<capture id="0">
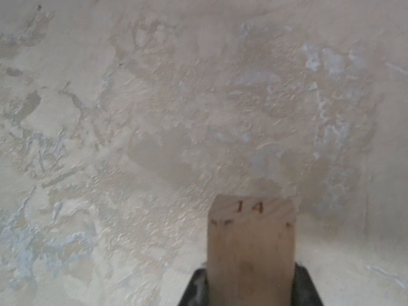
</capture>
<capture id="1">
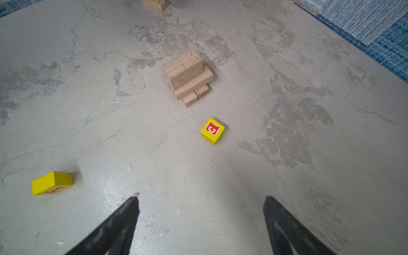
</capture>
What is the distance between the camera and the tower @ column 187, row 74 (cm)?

22.8 centimeters.

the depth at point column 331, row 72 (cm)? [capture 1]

28.9 centimeters.

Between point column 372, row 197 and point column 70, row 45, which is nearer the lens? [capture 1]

Point column 372, row 197.

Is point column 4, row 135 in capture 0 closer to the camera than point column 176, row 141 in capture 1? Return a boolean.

True

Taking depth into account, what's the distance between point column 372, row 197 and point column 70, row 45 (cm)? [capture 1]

60.8 centimeters.

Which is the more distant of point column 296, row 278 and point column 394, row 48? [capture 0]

Point column 394, row 48.

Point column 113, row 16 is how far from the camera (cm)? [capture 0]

17.3 centimeters.

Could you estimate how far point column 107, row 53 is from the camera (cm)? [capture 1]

30.6 centimeters.

